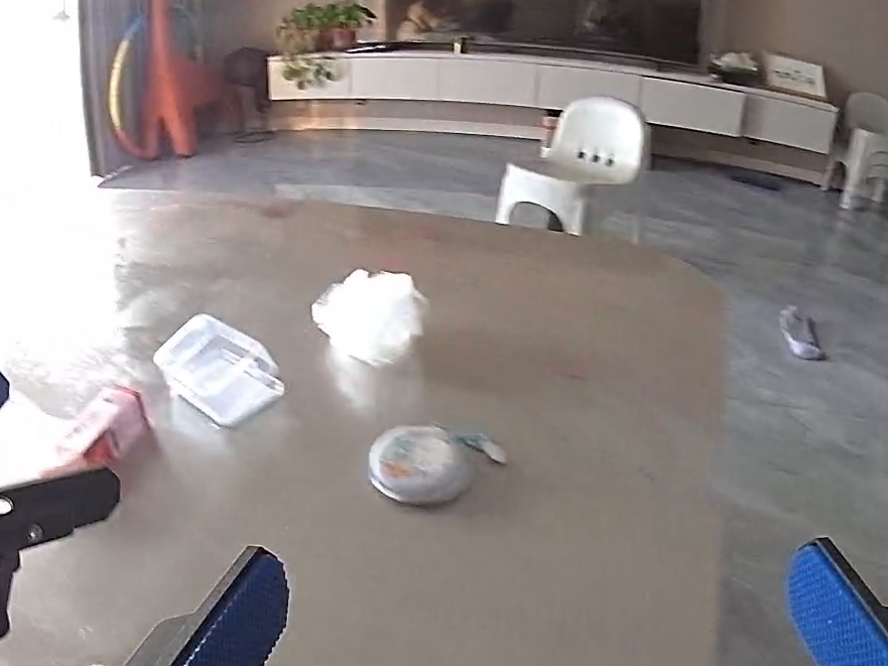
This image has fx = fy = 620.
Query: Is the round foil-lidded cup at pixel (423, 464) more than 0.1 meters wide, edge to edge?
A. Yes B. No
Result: B.
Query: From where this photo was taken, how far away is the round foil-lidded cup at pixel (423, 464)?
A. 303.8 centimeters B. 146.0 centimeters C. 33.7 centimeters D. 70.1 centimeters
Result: C.
